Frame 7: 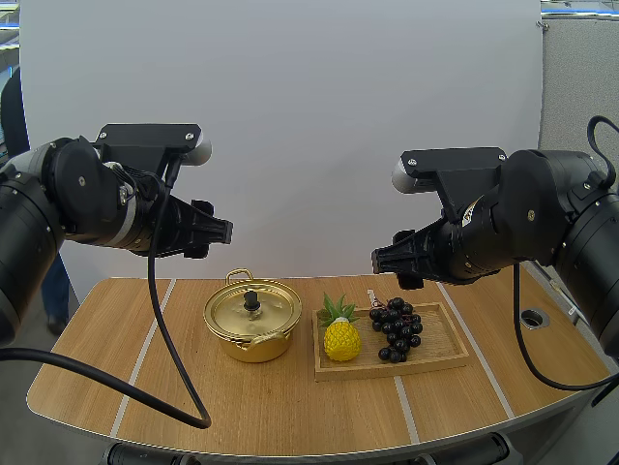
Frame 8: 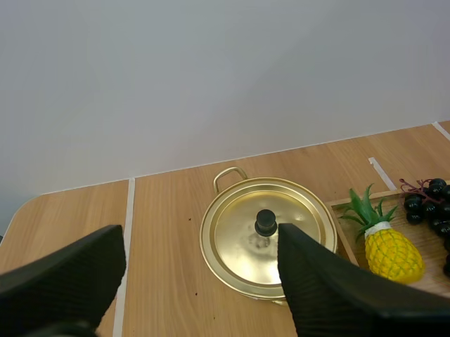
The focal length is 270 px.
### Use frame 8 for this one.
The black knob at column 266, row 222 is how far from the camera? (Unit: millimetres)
325

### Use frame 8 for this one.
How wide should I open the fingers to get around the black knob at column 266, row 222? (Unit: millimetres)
25

